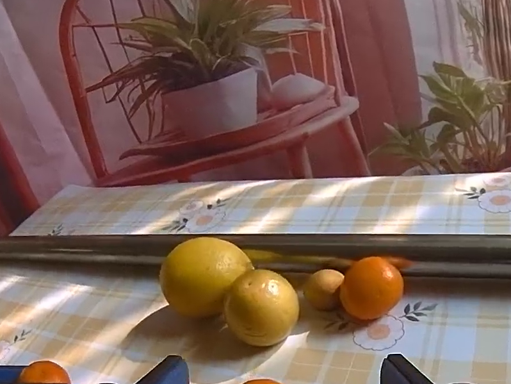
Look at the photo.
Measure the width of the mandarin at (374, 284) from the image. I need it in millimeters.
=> 40 mm
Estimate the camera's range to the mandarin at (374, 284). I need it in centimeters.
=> 27.3 cm
